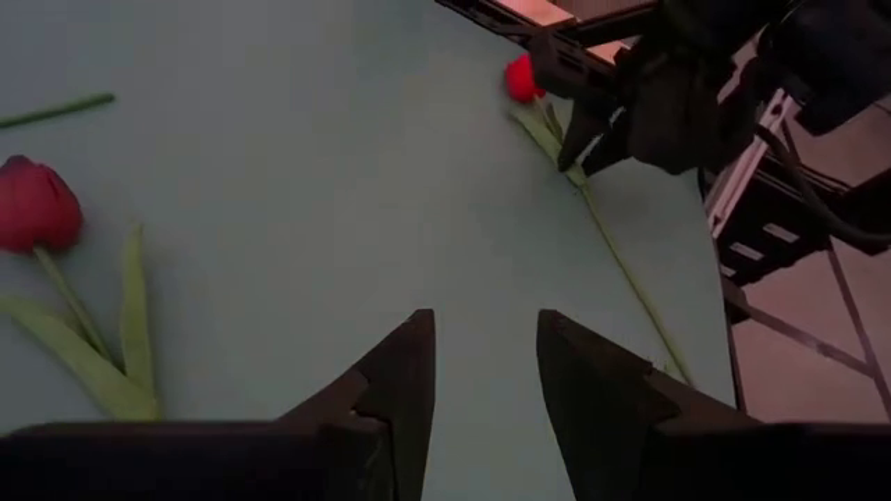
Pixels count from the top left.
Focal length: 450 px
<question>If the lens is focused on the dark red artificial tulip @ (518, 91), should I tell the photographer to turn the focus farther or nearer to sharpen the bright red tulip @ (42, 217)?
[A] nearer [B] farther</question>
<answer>A</answer>
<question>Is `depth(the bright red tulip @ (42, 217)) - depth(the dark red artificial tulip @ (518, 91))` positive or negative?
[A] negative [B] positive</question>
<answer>A</answer>
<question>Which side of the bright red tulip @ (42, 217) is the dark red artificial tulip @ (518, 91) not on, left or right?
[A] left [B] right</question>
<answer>A</answer>
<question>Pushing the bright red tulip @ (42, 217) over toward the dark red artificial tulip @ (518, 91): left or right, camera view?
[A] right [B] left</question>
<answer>A</answer>
